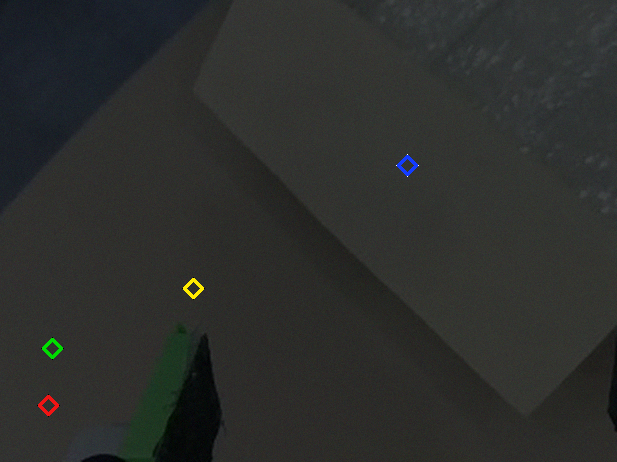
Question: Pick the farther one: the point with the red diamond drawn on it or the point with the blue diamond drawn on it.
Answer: the point with the red diamond drawn on it

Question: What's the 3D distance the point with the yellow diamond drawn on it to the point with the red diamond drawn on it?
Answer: 6.2 inches

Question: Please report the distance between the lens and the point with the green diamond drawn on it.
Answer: 21.7 inches

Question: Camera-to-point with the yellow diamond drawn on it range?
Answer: 20.9 inches

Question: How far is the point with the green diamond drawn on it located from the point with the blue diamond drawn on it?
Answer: 12.6 inches

